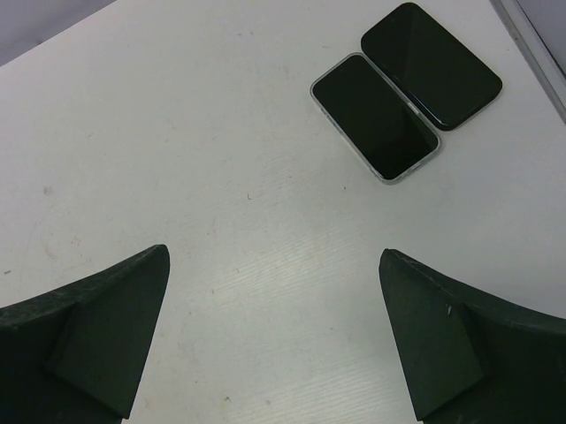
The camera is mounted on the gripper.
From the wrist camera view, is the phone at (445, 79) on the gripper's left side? no
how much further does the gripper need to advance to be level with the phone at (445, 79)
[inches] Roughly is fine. approximately 10 in
